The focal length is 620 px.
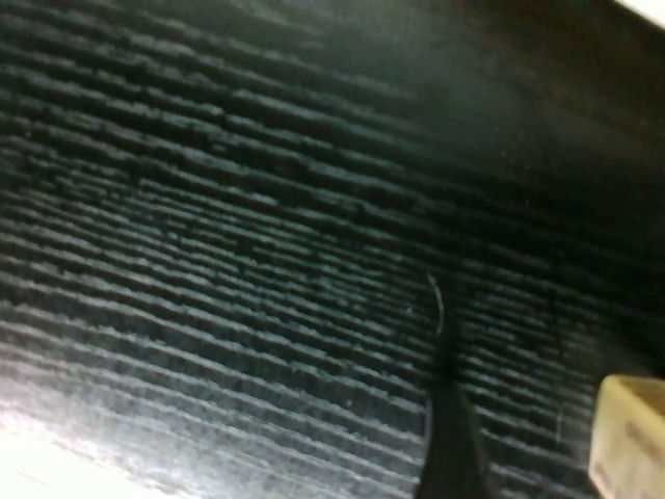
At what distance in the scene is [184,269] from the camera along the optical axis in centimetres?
11.9

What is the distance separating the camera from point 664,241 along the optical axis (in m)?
0.115

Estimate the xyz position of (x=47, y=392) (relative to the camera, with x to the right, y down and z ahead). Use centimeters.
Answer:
(-5.4, 2.7, 12.4)

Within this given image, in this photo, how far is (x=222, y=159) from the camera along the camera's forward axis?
0.116 m

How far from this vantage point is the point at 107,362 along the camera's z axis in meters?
0.123

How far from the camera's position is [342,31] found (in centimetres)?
11.1

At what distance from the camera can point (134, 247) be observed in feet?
0.390

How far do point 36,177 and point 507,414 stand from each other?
3.93 inches

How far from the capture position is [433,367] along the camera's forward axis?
0.120 m

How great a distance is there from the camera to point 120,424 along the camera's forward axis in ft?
0.408

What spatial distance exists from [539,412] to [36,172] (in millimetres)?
105

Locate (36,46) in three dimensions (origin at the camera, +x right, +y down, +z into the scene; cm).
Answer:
(-5.2, -3.8, 11.4)

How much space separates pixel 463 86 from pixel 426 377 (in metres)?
0.054

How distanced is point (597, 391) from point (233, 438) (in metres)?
0.071

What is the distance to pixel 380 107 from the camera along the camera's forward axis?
0.371 feet

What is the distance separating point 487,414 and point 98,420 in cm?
7.6

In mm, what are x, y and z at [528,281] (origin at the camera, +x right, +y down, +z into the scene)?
(38, 5, 117)

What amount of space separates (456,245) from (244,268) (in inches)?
1.58
